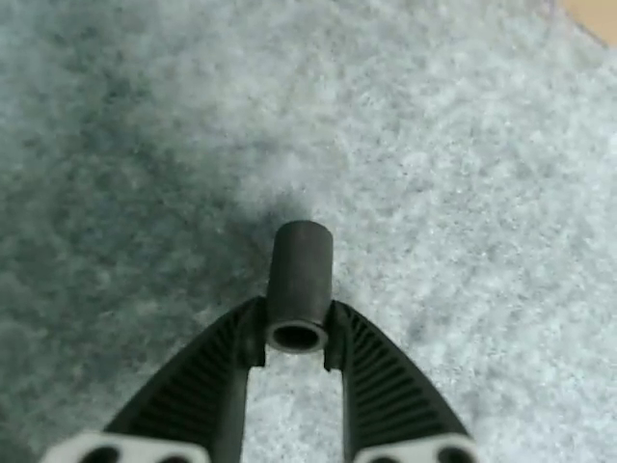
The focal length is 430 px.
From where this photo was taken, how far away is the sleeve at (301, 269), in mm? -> Around 119 millimetres.
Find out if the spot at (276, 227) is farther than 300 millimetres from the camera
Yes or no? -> no
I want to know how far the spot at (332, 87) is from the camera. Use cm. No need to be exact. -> Around 15 centimetres.
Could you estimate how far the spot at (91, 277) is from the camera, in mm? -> 121 millimetres from the camera.
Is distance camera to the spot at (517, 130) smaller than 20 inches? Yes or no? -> yes
